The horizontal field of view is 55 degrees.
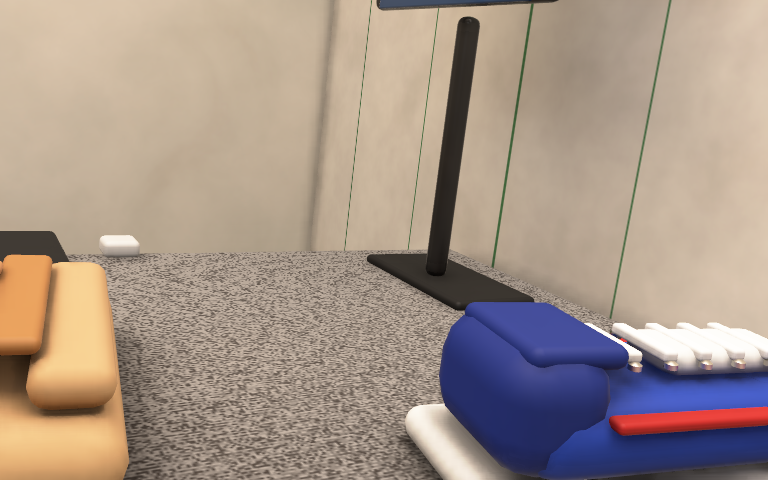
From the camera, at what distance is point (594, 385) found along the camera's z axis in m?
0.487

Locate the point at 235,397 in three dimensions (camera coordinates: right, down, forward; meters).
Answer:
(-0.131, 0.139, 0.650)

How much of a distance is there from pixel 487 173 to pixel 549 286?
0.268 meters

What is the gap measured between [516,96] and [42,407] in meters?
1.055

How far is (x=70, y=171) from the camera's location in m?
1.750

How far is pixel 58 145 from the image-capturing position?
1723 mm

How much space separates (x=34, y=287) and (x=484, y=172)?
38.66 inches

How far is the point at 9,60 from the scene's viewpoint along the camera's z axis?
64.29 inches

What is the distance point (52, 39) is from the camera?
166.5 cm

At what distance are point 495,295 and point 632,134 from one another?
1.094 ft

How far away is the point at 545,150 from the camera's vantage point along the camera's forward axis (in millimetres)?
1278

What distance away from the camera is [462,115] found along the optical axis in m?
1.051

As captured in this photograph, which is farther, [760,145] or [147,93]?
[147,93]

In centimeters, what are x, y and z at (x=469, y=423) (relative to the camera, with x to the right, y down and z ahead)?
(6.1, 13.1, 52.7)

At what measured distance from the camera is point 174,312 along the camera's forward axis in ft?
2.786

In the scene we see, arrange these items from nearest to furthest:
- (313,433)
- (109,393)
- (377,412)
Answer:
(109,393) < (313,433) < (377,412)

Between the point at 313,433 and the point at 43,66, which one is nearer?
the point at 313,433

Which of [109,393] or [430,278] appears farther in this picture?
[430,278]

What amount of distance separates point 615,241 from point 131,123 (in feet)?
3.954

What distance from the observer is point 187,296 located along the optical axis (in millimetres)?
912

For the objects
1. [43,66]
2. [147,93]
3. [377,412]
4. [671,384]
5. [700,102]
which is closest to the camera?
[671,384]

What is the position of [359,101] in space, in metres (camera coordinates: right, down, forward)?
(-0.062, -0.350, 1.858)

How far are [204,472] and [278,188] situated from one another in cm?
153.9
